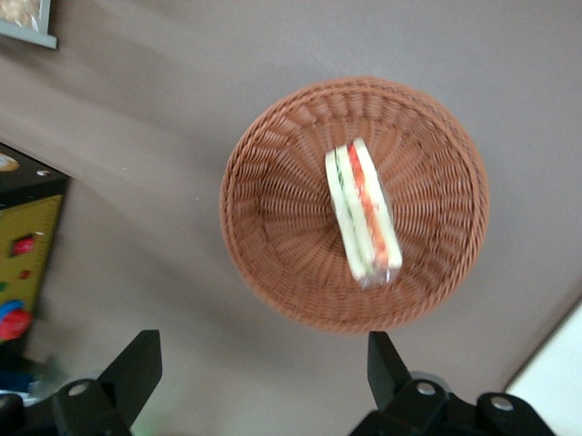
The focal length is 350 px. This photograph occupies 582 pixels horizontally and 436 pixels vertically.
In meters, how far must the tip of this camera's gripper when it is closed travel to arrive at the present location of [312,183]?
0.283

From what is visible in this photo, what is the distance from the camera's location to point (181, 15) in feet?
1.327

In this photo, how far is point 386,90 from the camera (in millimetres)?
350

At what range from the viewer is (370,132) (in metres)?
0.404

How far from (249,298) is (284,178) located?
0.181 metres

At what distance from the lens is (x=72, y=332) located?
1.798ft

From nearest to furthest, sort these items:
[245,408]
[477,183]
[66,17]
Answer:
[477,183]
[66,17]
[245,408]

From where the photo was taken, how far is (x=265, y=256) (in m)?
0.450

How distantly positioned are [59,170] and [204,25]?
27.3 centimetres

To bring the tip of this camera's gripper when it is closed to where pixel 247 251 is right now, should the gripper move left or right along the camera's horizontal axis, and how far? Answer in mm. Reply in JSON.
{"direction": "left", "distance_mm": 44}

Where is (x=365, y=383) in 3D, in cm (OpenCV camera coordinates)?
(10.5, 23.7, 51.6)

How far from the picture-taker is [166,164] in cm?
45.6

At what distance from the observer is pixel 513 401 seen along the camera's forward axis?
0.094 m

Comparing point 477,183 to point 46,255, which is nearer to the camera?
point 477,183

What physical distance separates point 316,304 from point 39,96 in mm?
443

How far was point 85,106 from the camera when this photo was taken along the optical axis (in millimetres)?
446

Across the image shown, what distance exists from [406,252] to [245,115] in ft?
0.850

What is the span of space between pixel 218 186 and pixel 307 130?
0.136 metres

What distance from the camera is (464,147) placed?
354mm

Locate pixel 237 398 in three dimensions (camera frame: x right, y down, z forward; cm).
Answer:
(-8.7, 27.5, 54.9)

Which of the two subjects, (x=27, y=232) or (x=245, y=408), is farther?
(x=245, y=408)

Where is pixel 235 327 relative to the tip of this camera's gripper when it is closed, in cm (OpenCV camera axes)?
(-7.3, 10.0, 35.0)

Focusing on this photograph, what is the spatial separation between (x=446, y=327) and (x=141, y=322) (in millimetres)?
441

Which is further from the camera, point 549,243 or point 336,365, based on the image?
point 336,365

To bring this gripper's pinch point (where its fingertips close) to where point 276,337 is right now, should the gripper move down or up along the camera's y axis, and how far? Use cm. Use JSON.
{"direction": "down", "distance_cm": 11.4}

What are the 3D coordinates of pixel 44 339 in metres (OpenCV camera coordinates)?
(-0.397, 0.186, 0.557)

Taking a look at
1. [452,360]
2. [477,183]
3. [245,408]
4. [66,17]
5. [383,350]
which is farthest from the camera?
[245,408]
